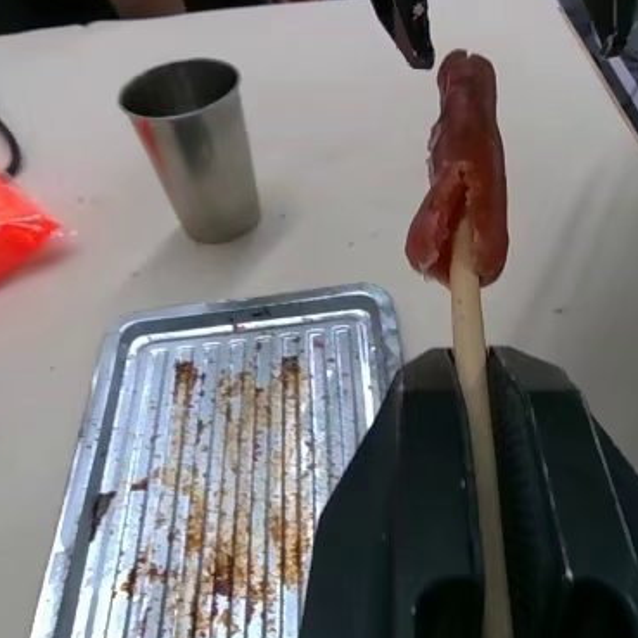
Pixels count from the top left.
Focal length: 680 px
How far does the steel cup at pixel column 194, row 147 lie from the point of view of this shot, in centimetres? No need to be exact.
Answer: The steel cup at pixel column 194, row 147 is at a depth of 33 centimetres.
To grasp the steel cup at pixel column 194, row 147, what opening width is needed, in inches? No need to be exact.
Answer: The physical width of the steel cup at pixel column 194, row 147 comes out to 2 inches.
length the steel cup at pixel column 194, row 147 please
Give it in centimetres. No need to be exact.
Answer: In real life, the steel cup at pixel column 194, row 147 is about 10 centimetres long.
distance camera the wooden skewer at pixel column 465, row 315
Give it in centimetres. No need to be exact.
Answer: The wooden skewer at pixel column 465, row 315 is at a depth of 10 centimetres.
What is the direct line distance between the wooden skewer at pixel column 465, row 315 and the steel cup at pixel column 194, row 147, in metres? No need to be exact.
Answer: The wooden skewer at pixel column 465, row 315 and the steel cup at pixel column 194, row 147 are 0.27 metres apart.
